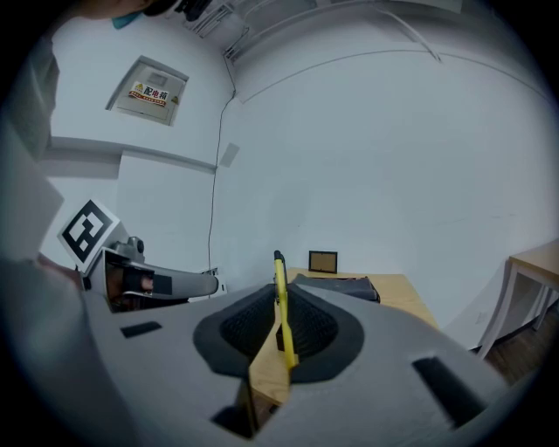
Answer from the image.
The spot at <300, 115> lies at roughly 27.7 inches from the camera.
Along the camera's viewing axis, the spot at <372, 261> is 20.9 inches out.
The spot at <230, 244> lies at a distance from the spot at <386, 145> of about 47.3 inches.
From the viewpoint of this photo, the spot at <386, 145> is 18.9 inches away.
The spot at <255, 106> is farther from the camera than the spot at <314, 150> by 9.0 inches.
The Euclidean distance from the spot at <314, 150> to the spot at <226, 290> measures 41.7 inches.
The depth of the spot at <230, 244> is 40.2 inches.
